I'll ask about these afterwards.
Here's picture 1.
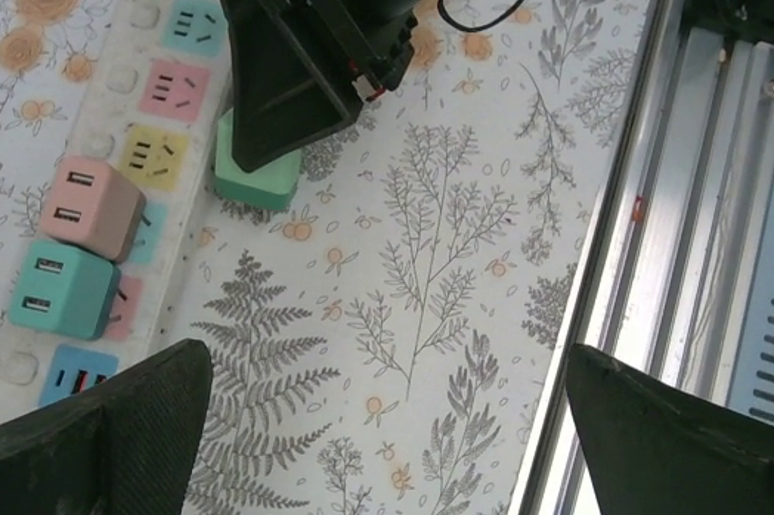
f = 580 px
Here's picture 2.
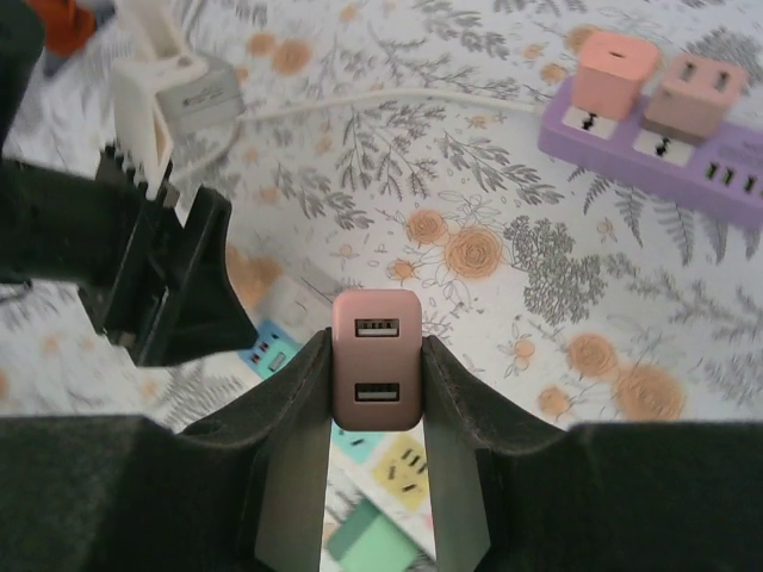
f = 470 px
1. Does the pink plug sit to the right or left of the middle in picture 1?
Left
